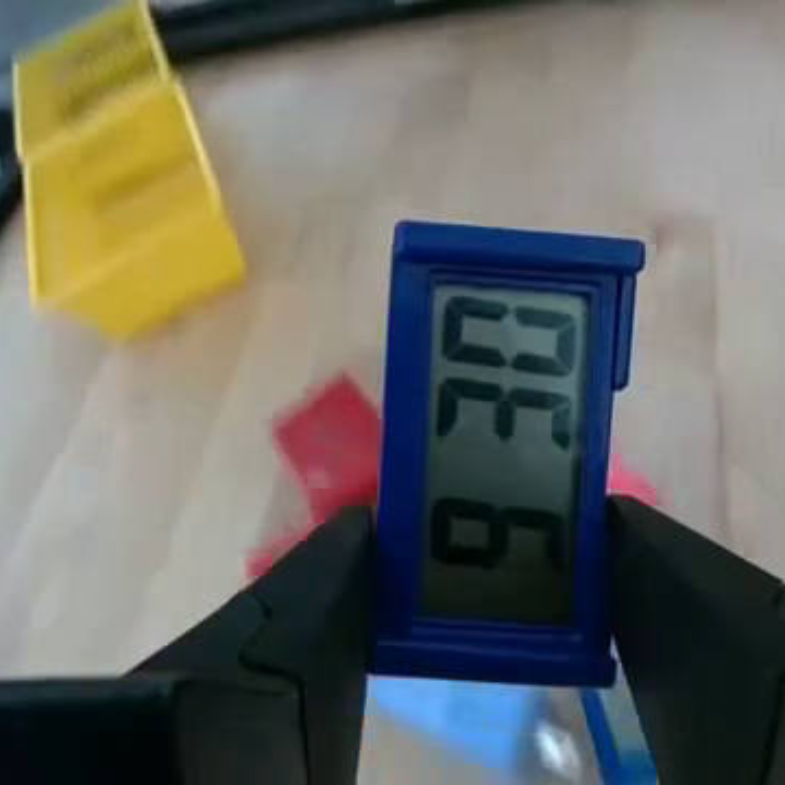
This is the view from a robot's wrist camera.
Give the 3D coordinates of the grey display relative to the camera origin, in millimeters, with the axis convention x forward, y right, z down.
95, 12, -9

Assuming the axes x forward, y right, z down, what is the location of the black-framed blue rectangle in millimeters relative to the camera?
91, 8, 32

